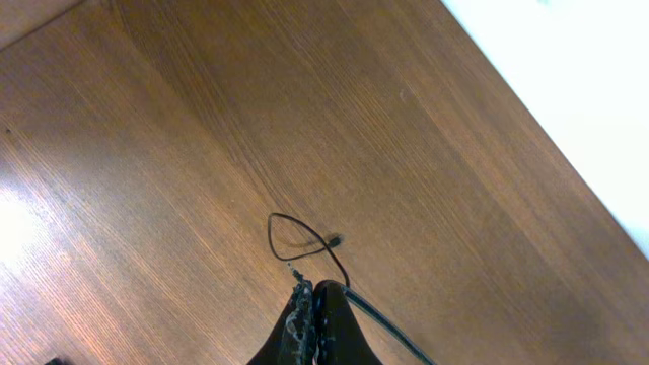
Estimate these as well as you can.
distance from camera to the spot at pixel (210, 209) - 448mm
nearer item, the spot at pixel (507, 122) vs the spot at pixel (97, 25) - the spot at pixel (97, 25)
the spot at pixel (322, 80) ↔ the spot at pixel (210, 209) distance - 246mm
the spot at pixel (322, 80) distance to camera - 490mm
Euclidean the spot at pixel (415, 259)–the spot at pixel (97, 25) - 554mm
